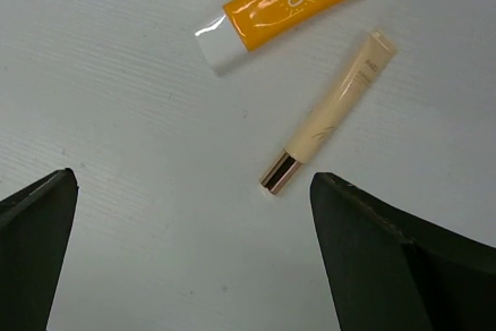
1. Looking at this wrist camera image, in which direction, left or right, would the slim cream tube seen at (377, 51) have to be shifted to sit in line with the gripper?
Left
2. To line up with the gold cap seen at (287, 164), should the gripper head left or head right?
Right
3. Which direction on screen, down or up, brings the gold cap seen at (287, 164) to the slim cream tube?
Up
